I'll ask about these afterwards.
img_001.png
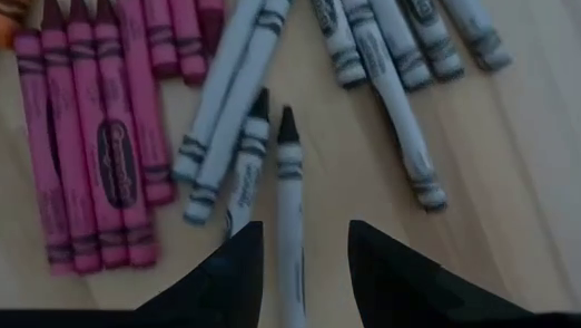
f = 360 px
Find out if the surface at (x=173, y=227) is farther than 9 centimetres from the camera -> Yes.
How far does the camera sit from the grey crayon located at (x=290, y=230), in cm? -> 12.6
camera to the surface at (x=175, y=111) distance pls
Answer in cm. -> 12.3
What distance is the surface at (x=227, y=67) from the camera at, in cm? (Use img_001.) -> 11.8
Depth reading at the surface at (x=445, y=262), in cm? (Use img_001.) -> 13.5
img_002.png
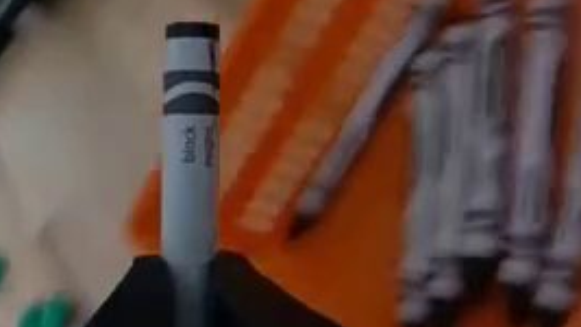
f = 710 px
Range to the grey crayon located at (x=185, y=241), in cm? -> 10.1
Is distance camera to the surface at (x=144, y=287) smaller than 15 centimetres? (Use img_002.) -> Yes.
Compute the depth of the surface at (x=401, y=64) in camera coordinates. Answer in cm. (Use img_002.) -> 22.1
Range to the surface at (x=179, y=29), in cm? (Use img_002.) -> 10.3
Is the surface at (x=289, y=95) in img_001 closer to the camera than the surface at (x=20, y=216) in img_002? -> Yes.
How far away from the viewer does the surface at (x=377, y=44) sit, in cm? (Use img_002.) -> 22.3
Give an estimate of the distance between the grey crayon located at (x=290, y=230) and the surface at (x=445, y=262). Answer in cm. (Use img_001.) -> 5.8
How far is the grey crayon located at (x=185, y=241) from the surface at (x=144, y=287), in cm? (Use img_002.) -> 1.3
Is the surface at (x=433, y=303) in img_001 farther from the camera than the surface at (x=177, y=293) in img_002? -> No.
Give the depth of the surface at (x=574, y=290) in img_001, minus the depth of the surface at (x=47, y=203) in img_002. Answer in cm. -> -17.2
